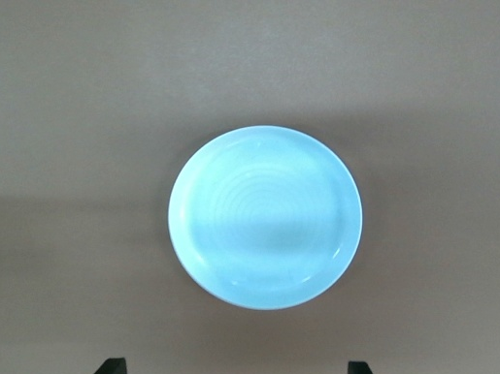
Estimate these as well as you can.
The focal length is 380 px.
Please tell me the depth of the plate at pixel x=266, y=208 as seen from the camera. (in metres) 0.375m
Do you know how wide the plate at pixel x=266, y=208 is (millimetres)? 190mm
